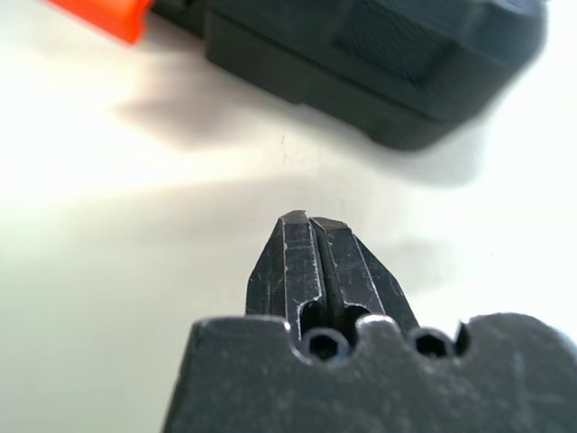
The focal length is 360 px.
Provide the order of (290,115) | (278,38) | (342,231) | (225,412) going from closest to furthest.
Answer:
(225,412) → (342,231) → (278,38) → (290,115)

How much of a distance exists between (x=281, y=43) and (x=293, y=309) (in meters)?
0.10

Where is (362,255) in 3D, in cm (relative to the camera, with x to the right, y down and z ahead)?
(1.6, 0.8, 7.4)

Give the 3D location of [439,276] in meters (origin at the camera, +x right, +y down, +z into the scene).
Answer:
(0.061, 0.024, 0.138)

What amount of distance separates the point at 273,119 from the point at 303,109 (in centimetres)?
1.5

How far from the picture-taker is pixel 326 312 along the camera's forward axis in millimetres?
65

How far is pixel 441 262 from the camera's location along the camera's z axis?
0.14 m

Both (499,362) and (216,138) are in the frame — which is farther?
(216,138)

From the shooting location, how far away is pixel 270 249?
0.08 meters

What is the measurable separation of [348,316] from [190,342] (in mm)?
27

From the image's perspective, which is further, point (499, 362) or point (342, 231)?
point (342, 231)

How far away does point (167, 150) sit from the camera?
0.14 meters

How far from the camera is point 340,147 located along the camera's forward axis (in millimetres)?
155

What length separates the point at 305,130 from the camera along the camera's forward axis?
6.08 inches

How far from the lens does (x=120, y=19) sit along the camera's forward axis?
0.11m

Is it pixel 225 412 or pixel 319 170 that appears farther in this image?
pixel 319 170

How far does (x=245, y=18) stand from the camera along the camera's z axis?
0.392ft

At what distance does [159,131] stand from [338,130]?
76 millimetres

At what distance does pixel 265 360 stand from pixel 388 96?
0.11 meters

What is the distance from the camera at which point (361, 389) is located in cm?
4.5

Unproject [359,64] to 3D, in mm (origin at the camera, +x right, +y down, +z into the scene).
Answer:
(26, -53, 124)

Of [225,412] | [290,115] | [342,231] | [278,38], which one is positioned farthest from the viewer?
[290,115]
